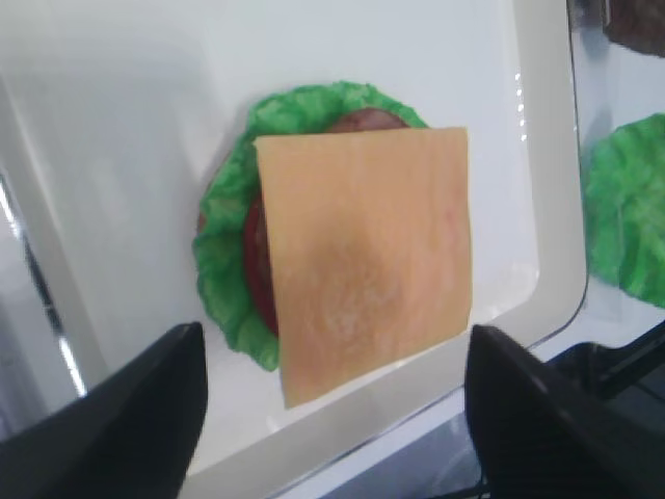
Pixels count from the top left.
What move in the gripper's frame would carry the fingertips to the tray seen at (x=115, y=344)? The gripper should go 78 mm left, 35 mm down and 52 mm forward.
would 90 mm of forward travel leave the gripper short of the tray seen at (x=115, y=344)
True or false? False
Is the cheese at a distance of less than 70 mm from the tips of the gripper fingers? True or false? True
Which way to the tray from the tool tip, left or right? Looks like left.
